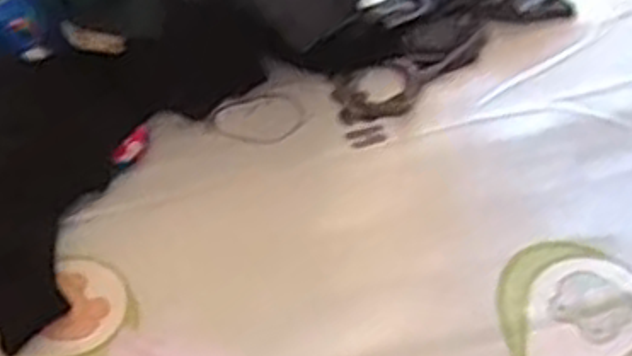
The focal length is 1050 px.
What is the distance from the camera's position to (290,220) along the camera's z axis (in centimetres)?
107.7

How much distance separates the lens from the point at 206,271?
103.8cm

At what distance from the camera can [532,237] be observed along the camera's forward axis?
1057 mm

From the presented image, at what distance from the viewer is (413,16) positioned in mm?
1220

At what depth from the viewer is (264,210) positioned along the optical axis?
1.088 metres

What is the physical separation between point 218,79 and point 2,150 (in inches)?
11.12

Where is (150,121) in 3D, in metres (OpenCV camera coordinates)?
(-0.181, -0.061, 1.143)

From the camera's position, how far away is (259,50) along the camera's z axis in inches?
46.18

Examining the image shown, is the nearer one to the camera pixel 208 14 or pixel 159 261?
pixel 159 261

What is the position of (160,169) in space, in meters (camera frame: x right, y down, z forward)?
(-0.165, -0.009, 1.116)

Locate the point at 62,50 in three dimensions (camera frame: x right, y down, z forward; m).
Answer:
(-0.274, -0.138, 1.124)

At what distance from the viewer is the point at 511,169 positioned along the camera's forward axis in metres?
1.103

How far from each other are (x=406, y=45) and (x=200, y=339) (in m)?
0.441

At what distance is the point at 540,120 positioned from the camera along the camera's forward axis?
114.2 centimetres

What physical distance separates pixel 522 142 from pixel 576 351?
0.828 ft

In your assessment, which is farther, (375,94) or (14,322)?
(375,94)

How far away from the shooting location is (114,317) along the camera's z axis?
0.994m

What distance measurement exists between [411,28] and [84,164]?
16.26 inches

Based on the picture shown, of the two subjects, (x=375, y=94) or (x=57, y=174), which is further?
(x=375, y=94)

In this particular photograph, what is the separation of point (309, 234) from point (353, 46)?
0.233m

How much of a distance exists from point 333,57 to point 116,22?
24.2 cm
